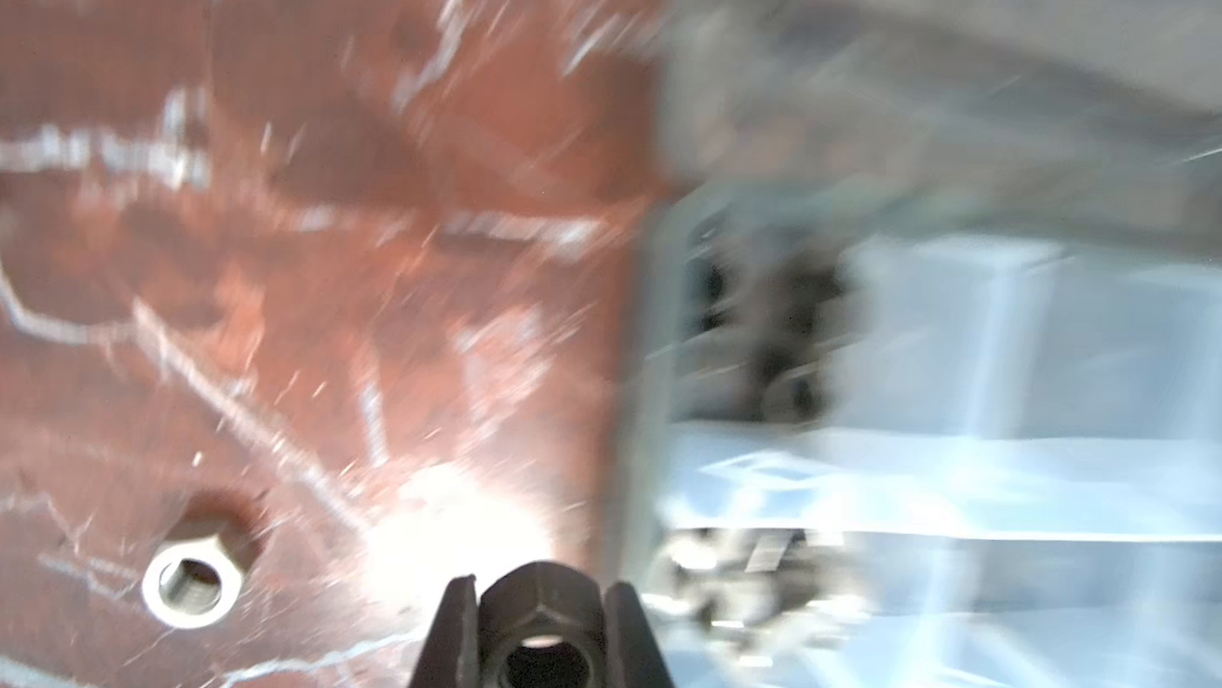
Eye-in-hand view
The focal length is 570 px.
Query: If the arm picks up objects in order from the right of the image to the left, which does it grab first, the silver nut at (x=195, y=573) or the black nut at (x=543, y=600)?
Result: the black nut
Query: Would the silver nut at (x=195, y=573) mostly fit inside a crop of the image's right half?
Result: no
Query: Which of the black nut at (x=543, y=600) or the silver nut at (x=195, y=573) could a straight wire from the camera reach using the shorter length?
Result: the black nut
